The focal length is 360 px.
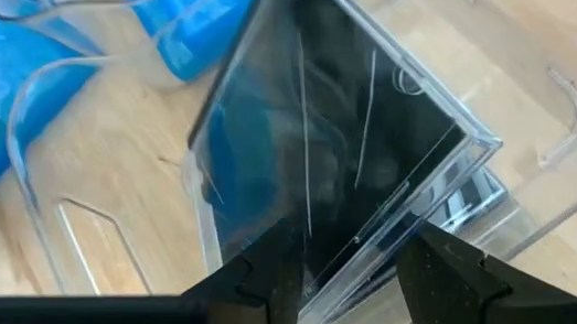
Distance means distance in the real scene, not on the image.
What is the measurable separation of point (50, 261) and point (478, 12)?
0.342 meters

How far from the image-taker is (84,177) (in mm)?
277

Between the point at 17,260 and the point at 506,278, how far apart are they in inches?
12.76

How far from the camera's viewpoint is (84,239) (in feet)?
0.869

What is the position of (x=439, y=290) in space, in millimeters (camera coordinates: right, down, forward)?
(32, 27, 73)

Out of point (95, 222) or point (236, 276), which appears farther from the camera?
point (95, 222)

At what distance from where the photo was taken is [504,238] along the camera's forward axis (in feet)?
0.624

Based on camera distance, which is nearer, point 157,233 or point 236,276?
point 236,276

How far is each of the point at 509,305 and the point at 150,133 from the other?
259 millimetres

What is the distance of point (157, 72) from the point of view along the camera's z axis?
280 millimetres

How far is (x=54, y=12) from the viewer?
320mm

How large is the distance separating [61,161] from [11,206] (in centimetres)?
5.2

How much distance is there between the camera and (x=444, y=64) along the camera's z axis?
0.727ft

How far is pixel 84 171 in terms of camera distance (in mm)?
278

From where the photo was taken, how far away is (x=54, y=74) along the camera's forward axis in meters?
0.293

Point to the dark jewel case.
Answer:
(335, 150)

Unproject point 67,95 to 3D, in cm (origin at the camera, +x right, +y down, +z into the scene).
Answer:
(-17.3, -5.3, 29.4)
